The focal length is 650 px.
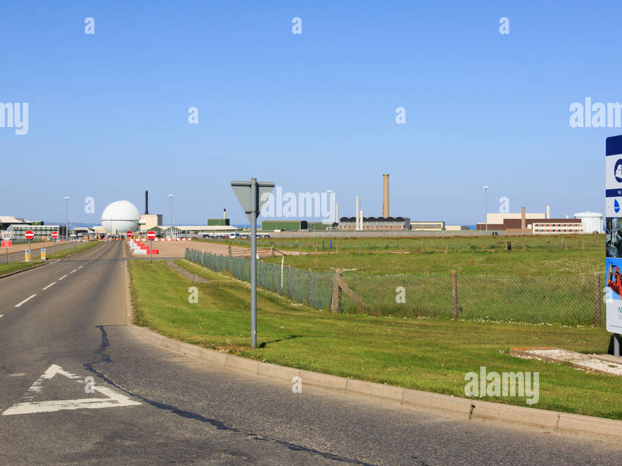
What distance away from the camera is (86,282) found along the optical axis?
3024cm

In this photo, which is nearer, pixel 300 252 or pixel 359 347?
pixel 359 347

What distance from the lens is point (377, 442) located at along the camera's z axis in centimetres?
687

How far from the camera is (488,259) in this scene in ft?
145

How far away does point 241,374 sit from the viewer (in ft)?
34.6

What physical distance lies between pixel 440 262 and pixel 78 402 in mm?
36894

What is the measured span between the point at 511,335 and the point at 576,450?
299 inches

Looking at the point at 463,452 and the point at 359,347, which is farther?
the point at 359,347

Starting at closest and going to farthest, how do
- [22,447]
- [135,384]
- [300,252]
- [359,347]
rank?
[22,447] → [135,384] → [359,347] → [300,252]

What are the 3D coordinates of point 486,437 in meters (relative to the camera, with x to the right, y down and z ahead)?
(1.92, 2.25, 7.12)

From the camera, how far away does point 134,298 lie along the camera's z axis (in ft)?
71.1

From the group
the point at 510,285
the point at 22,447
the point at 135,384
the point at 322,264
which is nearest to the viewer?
the point at 22,447

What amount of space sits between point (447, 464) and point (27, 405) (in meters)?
5.41

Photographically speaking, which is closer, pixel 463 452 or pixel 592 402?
pixel 463 452

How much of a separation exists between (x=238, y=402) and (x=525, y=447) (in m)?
3.74

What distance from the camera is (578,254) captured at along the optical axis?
47.4 meters

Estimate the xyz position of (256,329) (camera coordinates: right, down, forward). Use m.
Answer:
(-1.07, 1.88, 12.49)

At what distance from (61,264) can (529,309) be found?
37.2 meters

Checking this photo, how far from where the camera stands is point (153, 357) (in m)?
12.0

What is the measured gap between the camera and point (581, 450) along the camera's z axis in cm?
667

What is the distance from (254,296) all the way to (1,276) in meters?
27.3

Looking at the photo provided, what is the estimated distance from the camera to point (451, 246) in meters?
71.8

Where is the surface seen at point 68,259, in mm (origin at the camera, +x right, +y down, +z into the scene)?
(-20878, 2334, 55317)
